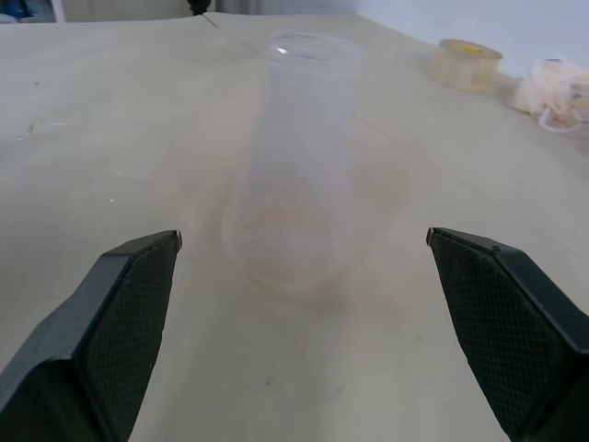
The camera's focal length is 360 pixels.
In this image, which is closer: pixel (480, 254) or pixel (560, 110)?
pixel (480, 254)
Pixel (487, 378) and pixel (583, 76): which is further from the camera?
pixel (583, 76)
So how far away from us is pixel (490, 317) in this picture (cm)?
7.4
